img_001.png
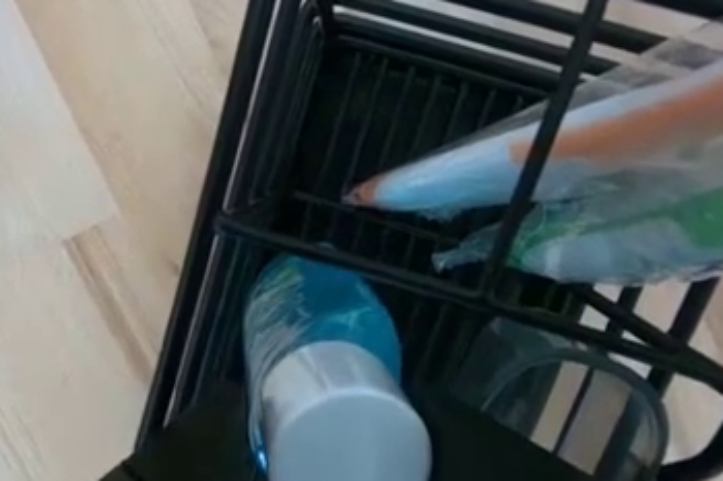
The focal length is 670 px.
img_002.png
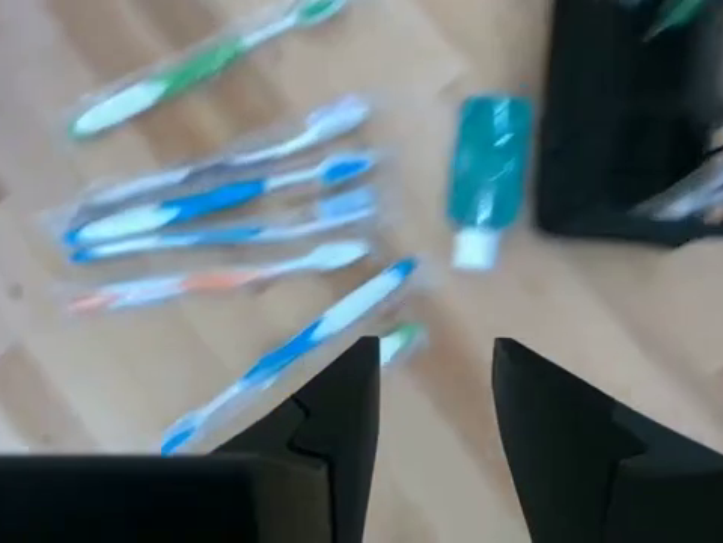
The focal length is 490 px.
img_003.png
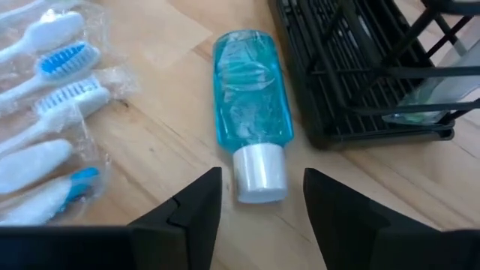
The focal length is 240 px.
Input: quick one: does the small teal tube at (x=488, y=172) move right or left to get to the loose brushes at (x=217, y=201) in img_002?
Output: left
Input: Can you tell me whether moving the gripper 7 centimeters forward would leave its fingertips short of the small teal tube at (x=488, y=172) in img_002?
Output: Yes.
